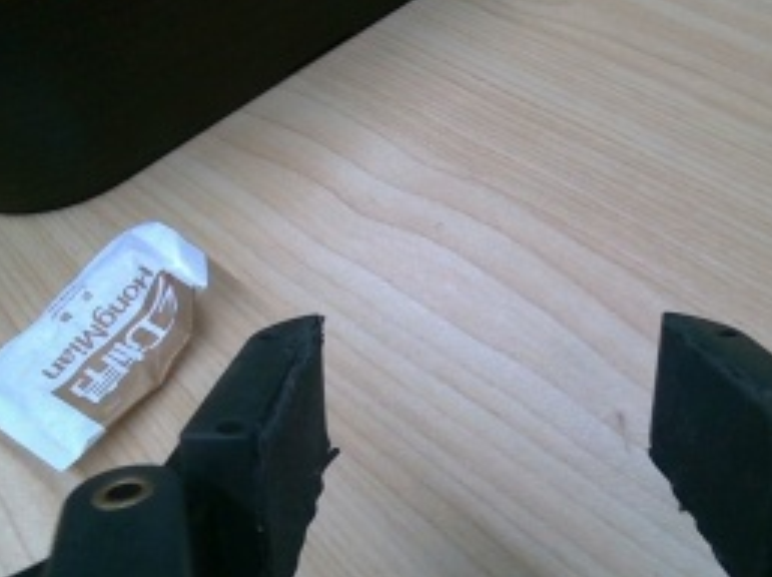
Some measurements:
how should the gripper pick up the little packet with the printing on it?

close the fingers gently across its narrower middle so the wrapper doesn't tear.

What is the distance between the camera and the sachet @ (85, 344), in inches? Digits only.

6.6

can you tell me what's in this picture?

a small white and brown wrapped packet lies on a light wood surface near a big black object, with the two dark gripper fingers open at the bottom of the view.

